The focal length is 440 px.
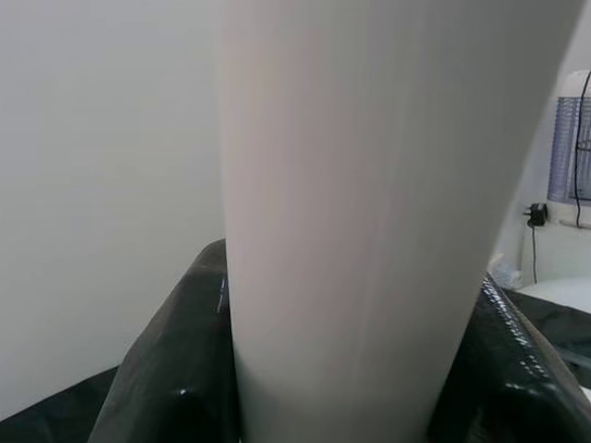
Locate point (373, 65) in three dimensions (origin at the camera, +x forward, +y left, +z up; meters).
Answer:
(0.051, -0.009, 0.018)

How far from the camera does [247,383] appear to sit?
0.204 feet

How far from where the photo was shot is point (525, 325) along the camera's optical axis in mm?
63

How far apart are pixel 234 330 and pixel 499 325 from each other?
0.120 feet

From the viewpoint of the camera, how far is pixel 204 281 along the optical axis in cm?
6.7

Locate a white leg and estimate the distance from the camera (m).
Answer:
(376, 219), 0.059 m

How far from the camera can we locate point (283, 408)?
0.061 m

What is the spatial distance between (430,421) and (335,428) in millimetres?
15

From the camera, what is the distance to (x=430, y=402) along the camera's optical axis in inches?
2.48

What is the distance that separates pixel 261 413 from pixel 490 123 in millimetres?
50

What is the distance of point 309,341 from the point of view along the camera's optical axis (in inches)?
2.20

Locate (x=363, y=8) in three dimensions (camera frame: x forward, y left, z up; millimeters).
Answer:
(48, -7, 24)

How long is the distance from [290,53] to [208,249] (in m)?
0.039

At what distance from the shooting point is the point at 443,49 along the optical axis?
0.050 metres

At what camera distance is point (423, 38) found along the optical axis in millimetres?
49
